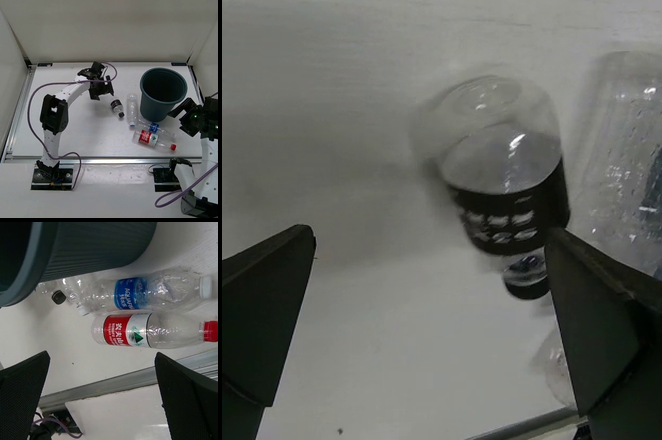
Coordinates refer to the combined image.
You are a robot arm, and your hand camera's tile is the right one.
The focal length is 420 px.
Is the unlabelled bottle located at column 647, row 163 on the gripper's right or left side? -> right
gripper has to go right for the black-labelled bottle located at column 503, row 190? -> yes
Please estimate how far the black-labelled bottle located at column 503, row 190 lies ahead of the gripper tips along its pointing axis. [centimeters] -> 3.5
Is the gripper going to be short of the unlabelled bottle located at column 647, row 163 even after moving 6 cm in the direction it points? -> yes
